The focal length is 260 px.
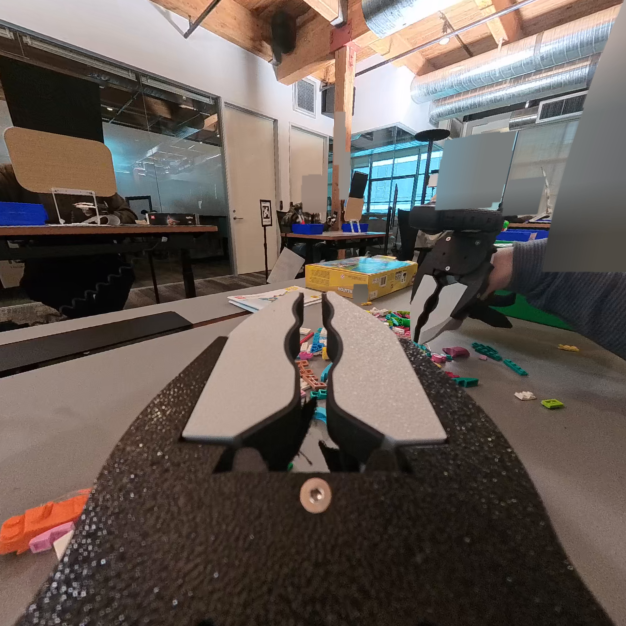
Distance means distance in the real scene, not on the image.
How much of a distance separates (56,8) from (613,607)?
4401mm

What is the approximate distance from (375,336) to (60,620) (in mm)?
91

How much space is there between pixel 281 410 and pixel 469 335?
0.43m

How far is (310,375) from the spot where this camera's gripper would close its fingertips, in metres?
0.16

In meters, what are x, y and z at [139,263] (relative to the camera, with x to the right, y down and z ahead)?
(-2.385, -0.677, 3.601)

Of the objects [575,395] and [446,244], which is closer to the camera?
[575,395]

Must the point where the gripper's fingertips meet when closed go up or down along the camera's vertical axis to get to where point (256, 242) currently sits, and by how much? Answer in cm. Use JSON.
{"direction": "up", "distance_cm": 120.1}

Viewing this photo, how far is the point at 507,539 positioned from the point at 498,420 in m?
0.24

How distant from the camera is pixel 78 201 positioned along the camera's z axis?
130.5 cm

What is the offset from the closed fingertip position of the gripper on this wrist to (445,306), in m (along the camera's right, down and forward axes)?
(0.164, 0.002, 0.181)

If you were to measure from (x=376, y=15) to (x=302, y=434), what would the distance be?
3.53 meters

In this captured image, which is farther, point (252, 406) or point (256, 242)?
point (256, 242)

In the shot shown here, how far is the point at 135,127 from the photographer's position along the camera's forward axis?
300.1 centimetres

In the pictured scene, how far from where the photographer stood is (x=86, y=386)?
0.27 meters

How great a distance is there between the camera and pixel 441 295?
33.3 cm

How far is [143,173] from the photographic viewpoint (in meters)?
3.16

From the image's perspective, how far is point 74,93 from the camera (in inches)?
41.48

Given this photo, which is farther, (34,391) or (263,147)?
(263,147)

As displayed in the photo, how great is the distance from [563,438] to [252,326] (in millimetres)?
277

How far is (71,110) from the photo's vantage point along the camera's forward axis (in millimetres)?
1080

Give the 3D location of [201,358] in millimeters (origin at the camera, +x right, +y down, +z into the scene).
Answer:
(-36, 15, 86)

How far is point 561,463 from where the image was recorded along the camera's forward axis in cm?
19.5

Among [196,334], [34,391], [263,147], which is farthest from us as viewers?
[263,147]

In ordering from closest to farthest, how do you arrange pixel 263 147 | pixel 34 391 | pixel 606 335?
pixel 34 391 → pixel 606 335 → pixel 263 147

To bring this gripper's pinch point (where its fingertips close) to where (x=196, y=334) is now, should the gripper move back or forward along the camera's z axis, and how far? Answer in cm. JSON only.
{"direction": "forward", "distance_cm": 26.0}

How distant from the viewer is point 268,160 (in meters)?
4.28

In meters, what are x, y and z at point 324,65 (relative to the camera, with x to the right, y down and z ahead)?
(0.157, -3.367, 3.566)
